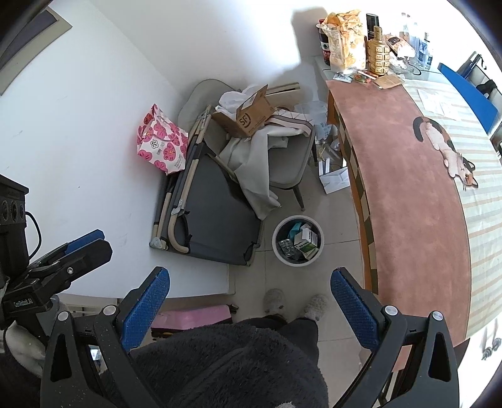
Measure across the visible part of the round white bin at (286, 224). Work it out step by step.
Real size ≈ 25.2 cm
Opposite edges: (272, 241), (324, 241)
Size in the image = 324 − 272 = 52 px
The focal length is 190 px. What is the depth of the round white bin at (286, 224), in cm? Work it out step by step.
Distance from the camera = focal length × real size / size in the image = 190 × 25.2 / 52 = 92.1 cm
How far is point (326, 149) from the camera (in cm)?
113.2
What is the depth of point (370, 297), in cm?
7.3
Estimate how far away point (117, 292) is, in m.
0.454
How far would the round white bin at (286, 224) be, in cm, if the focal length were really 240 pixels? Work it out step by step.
Distance from the camera = focal length × real size / size in the image = 240 × 25.2 / 52 = 116.3 cm
